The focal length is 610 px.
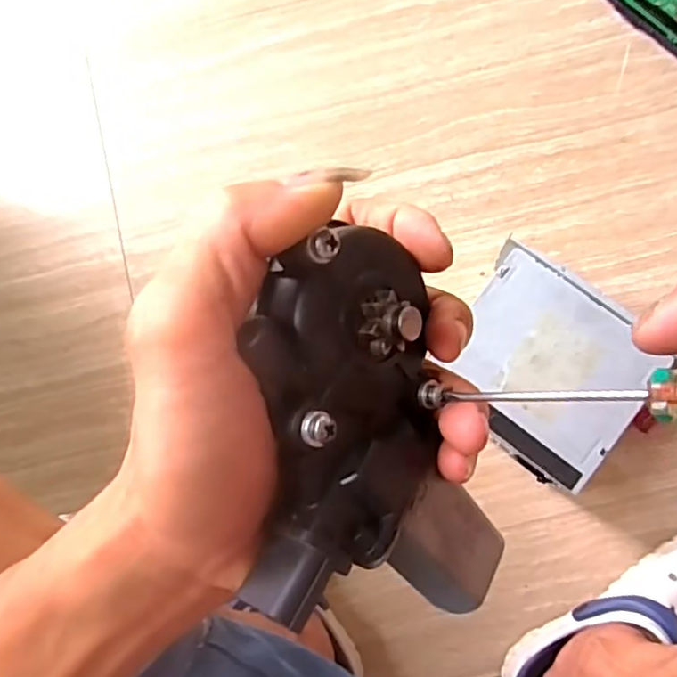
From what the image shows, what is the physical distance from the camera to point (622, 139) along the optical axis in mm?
662

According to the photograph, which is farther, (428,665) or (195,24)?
(195,24)

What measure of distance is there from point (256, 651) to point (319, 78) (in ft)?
1.99

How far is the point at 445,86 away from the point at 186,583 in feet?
2.14

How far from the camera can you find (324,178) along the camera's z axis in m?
0.16

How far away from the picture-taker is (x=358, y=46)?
714mm

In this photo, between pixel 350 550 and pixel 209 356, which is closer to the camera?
pixel 209 356

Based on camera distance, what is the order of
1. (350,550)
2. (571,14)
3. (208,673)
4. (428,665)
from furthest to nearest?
1. (571,14)
2. (428,665)
3. (208,673)
4. (350,550)

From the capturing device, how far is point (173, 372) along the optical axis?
0.15 metres

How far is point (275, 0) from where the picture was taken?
2.429 feet

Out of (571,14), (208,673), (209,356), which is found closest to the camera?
(209,356)

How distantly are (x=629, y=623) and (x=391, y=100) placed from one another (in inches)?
23.21

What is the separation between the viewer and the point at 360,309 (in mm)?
177

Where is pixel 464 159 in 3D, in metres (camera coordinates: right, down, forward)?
(0.143, -0.200, 0.685)

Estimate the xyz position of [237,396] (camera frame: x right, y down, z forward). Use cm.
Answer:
(-2.5, 1.5, 15.5)

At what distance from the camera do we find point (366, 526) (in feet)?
0.58

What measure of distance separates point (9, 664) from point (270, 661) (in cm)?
20.4

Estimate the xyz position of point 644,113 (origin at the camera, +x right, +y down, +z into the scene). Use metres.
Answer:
(0.337, -0.247, 0.662)

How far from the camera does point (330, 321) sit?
0.17 metres

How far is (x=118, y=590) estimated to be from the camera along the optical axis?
169 millimetres

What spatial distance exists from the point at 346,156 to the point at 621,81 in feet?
1.03

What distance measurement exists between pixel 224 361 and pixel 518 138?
2.040 ft

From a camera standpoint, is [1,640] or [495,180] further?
[495,180]
